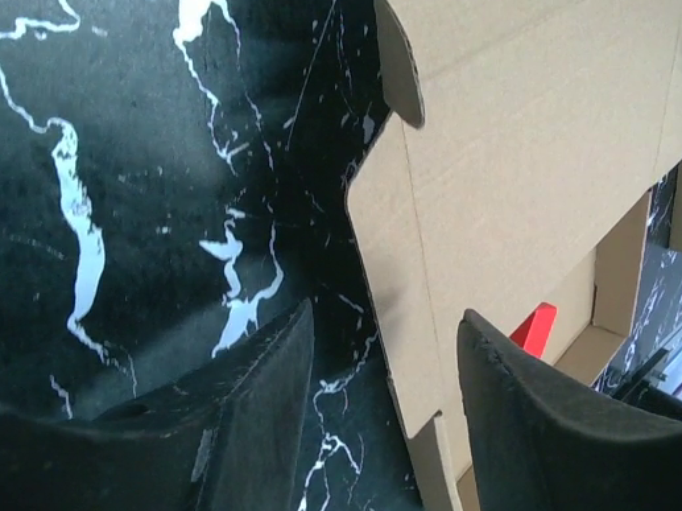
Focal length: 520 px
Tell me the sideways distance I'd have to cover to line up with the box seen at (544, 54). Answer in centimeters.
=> The left/right gap between the gripper fingers and the box seen at (544, 54) measures 5.3 cm right.
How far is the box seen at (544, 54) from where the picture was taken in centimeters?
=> Seen from the camera, the box seen at (544, 54) lies at a depth of 17.2 cm.
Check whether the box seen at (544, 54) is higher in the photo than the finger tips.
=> Yes.
